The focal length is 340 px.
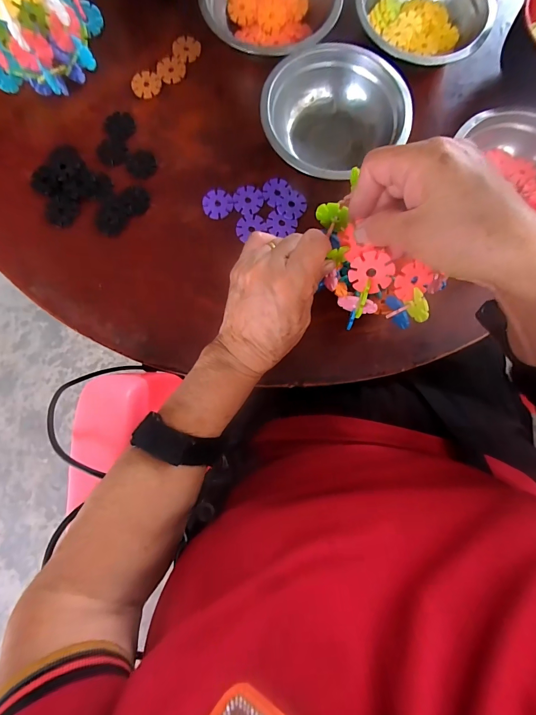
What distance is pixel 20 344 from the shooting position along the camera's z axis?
0.84 meters

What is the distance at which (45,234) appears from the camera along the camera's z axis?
338 millimetres

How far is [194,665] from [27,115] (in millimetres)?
495

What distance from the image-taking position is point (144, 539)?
22.4cm

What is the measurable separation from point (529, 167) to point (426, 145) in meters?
0.27

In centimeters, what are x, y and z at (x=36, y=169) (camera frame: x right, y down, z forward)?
(-23.9, -19.4, 34.6)

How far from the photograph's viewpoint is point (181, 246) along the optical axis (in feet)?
1.13

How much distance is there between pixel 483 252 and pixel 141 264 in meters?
0.29

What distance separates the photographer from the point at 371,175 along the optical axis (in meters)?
0.21

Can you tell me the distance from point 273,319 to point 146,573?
193mm

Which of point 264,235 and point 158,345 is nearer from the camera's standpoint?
point 264,235

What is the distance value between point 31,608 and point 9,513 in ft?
2.65

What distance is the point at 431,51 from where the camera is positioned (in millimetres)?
370

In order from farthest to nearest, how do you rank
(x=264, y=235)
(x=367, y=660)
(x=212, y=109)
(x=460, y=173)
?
(x=212, y=109) > (x=264, y=235) > (x=460, y=173) > (x=367, y=660)

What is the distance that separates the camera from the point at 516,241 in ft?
0.55

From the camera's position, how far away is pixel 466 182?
0.17 m

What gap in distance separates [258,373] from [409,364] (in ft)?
0.54

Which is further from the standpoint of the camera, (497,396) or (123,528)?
(497,396)

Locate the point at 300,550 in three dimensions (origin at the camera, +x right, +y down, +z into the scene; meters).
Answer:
(0.017, 0.102, 0.177)

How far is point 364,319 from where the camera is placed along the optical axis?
1.125 feet

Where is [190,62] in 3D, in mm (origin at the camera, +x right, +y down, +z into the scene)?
(-85, -326, 370)

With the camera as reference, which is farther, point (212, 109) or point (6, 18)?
point (212, 109)

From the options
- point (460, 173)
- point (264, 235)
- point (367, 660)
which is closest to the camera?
point (367, 660)
